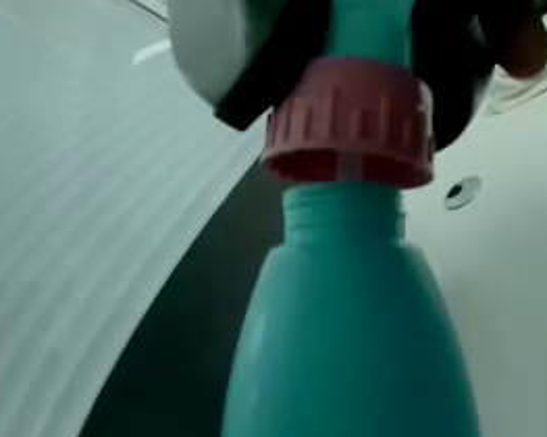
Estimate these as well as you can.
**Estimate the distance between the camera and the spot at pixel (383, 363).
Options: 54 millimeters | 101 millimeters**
54 millimeters

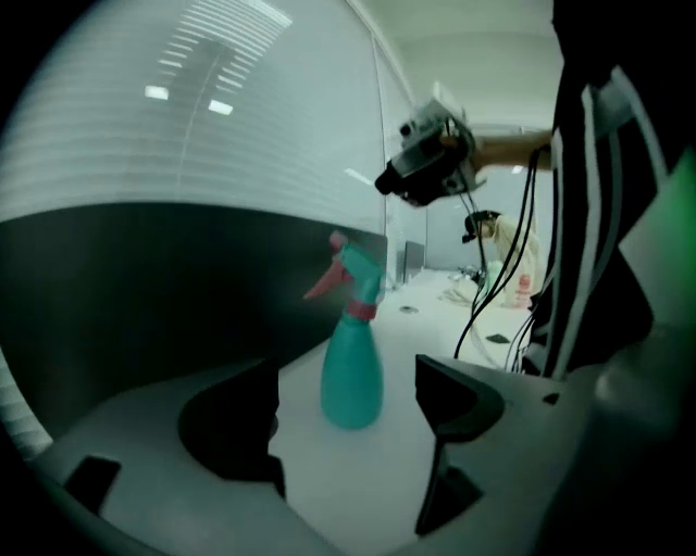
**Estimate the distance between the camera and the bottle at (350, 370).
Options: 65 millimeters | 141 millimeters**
141 millimeters

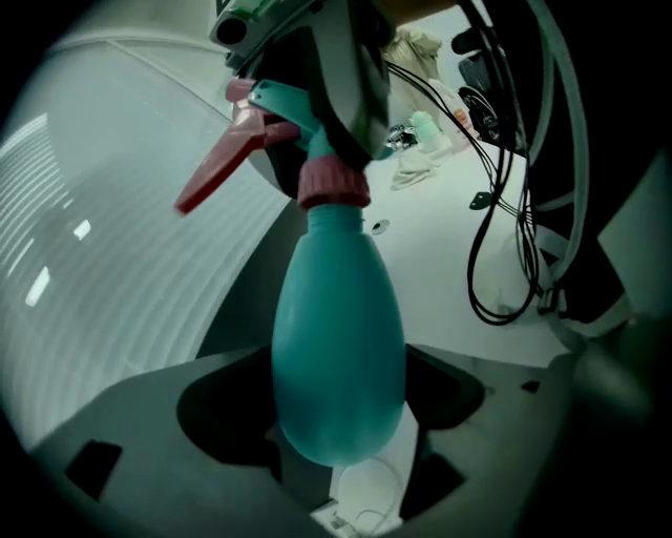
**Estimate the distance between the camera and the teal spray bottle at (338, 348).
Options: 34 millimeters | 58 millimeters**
58 millimeters

